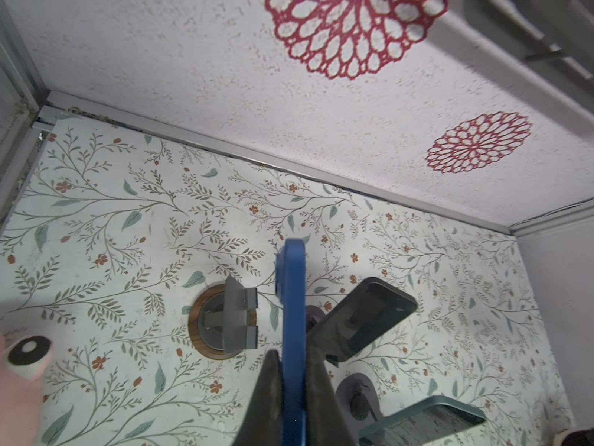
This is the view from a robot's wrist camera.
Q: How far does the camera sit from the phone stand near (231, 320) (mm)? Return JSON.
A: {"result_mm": 245}
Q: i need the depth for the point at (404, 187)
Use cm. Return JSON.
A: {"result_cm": 62.4}
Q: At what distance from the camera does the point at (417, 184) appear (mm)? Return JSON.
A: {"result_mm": 615}
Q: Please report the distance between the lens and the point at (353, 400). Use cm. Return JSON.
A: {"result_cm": 39.0}
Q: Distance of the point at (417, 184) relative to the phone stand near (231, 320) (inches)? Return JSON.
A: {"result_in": 21.5}
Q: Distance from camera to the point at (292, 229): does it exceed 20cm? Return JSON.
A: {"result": true}
